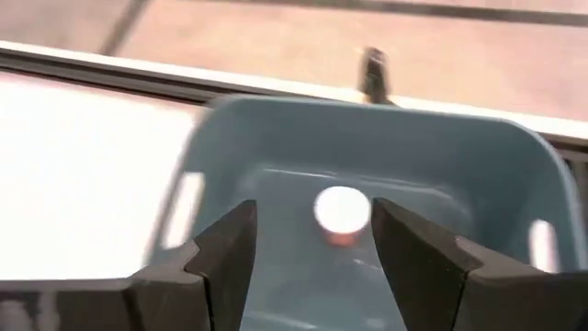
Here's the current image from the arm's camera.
Could you check which is nearer to the camera, the white-capped bottle @ (343,211) or the spot at (151,51)?
Going with the white-capped bottle @ (343,211).
Is the separation between the spot at (246,49) and the camera under 70 centimetres?
No
Given 40 centimetres, is the spot at (331,151) nearer the camera than that?
Yes
How much distance separates the camera from the spot at (93,89)?
Estimated at 32.8 centimetres.
Now determine: the spot at (126,193) or the spot at (333,125), which is farther from the camera?
The spot at (126,193) is the farther one.
What's the camera depth reading for the spot at (476,89)?
Roughly 102.0 centimetres.
